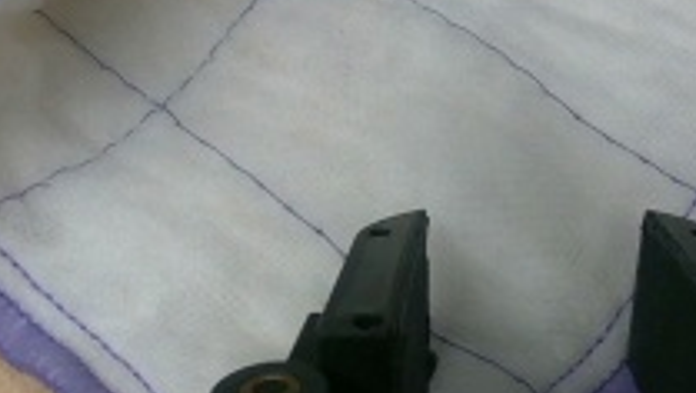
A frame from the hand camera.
more distant: pixel column 581, row 304 or pixel column 151, row 91: Pixel column 151, row 91
pixel column 521, row 271 distance from lens: 4.5 inches
depth offset pixel column 161, row 41 relative to pixel column 537, row 374: 1.7 inches
camera depth of pixel column 318, row 218: 4.9 inches
measured distance pixel column 521, row 271 to pixel column 161, row 41: 3.3 inches
pixel column 231, row 164 depth estimate: 5.2 inches
